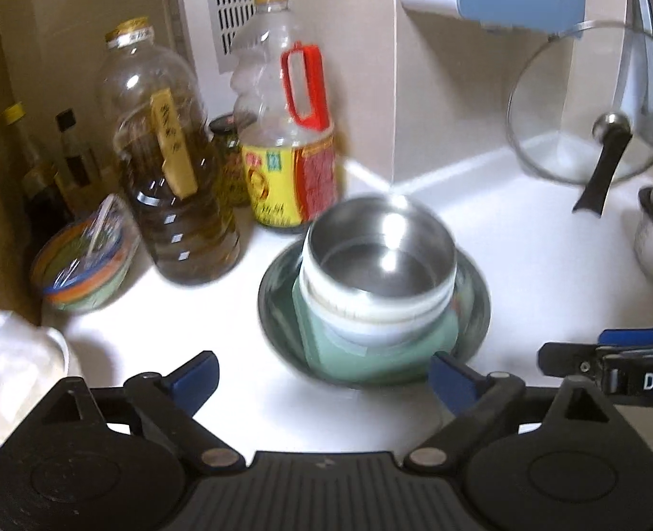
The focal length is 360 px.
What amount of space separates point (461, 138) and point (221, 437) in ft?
1.446

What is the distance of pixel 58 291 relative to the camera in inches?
12.18

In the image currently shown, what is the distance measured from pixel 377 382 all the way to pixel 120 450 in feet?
0.790

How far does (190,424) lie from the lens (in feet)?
0.230

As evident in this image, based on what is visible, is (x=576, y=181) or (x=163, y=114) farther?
(x=576, y=181)

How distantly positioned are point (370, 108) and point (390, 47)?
8.5 centimetres

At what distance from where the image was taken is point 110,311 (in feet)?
1.196

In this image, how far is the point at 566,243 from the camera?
409mm

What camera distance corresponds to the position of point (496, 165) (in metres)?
0.481

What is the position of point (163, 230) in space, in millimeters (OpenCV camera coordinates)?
(-163, -35, 330)

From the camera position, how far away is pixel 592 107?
0.490 metres

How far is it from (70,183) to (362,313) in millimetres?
476

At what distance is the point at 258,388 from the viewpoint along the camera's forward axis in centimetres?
29.3

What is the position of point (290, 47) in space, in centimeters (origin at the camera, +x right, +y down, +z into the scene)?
(-3.6, -21.9, 30.8)

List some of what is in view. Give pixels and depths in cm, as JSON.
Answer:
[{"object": "wide steel basin", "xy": [474, 301], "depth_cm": 31.1}, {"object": "steel bowl", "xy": [381, 258], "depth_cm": 29.9}, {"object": "red-handled sauce bottle", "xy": [290, 157], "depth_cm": 36.4}, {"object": "green plate", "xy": [381, 363], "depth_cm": 29.5}, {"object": "oil bottle", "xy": [171, 176], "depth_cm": 29.9}, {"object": "white counter", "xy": [548, 272], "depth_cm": 37.2}]

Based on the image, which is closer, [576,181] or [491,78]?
[491,78]

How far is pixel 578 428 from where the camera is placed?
0.190 feet

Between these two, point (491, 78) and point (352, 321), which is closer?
point (352, 321)
